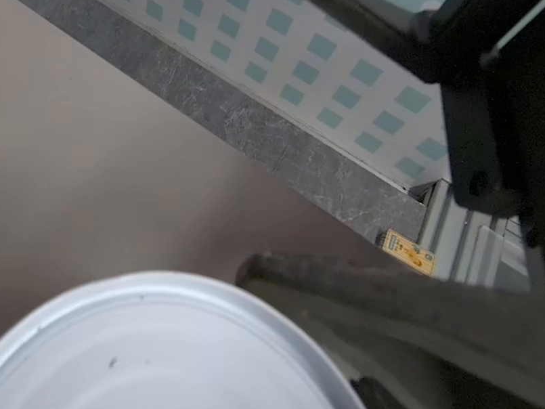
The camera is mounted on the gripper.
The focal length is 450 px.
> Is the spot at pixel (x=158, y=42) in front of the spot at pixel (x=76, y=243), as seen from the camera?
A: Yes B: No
B
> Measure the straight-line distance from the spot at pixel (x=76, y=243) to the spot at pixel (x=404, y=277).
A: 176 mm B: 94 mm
B
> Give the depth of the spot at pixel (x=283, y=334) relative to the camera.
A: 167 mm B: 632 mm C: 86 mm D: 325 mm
C
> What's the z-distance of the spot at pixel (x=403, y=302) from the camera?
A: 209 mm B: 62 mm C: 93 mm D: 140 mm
C
